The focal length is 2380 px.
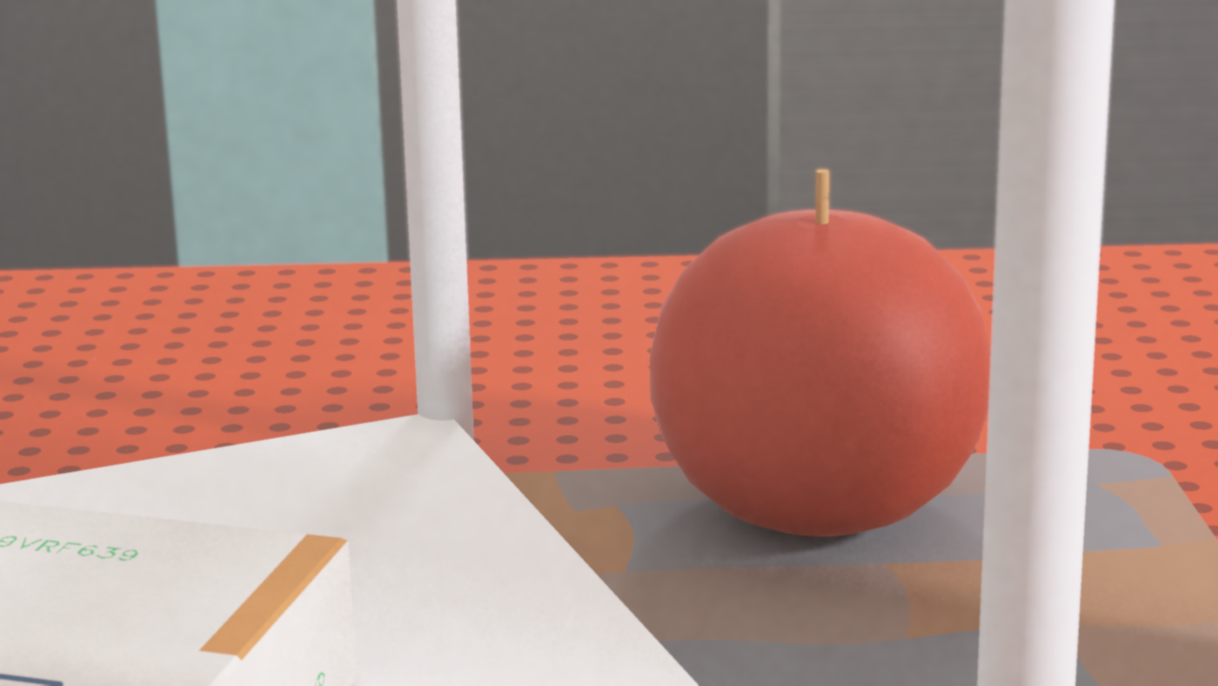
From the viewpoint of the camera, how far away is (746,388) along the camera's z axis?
1.437 ft

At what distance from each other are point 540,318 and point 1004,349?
0.326m

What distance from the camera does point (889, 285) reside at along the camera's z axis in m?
0.441

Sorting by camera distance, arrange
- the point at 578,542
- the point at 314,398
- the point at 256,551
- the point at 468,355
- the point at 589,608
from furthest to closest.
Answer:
the point at 314,398
the point at 468,355
the point at 578,542
the point at 589,608
the point at 256,551

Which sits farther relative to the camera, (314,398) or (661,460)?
(314,398)

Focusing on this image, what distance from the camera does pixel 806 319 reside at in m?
0.436

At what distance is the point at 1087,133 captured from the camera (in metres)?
0.261

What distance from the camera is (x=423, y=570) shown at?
1.429 ft

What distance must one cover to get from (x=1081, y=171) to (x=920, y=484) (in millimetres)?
191

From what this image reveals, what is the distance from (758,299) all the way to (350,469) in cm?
9.5

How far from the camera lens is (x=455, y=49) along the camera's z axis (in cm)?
47.9

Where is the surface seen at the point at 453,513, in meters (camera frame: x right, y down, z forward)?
(-0.030, 0.033, 0.459)

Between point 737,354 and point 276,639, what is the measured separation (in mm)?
116

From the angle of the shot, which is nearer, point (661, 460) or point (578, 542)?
point (578, 542)

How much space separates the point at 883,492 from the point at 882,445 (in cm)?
1.1

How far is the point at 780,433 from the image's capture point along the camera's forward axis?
437 mm

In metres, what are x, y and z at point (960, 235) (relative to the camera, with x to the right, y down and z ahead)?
(0.454, -0.139, 3.072)

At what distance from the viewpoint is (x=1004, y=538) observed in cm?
27.9

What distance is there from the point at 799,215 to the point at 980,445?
8.1cm

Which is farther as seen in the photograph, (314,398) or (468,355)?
(314,398)

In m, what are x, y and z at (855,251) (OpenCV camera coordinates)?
(0.046, -0.017, 0.445)

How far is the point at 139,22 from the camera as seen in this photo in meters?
4.631

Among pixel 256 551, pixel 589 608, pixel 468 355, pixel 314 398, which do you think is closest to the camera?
pixel 256 551
